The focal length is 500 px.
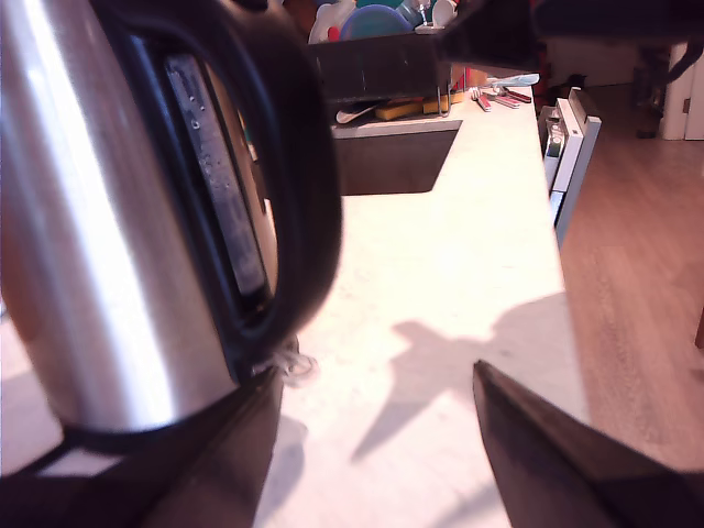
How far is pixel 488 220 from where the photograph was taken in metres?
0.52

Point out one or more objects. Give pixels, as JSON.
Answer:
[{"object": "handle", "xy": [292, 165]}, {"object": "kettle", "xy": [89, 220]}]

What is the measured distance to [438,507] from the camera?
218mm

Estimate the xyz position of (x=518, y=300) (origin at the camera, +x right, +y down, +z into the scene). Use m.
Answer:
(0.113, 0.020, 0.366)

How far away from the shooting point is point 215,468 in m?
0.09

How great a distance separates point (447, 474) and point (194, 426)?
16.7 cm

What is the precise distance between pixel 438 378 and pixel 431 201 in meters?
0.34

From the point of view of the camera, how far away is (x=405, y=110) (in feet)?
3.57

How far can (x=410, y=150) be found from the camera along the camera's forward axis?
86.7 cm

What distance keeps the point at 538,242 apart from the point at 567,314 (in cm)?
12.5

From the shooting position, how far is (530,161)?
69.3cm

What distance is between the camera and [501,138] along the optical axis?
84.6cm

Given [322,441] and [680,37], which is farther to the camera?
[322,441]

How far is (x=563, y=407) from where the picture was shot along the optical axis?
0.26 m

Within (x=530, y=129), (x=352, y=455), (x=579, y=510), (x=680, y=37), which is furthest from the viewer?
(x=530, y=129)

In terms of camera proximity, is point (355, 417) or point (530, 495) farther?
point (355, 417)

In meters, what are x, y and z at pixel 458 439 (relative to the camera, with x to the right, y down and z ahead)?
(0.047, 0.084, 0.252)

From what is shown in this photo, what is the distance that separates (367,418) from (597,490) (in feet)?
0.69
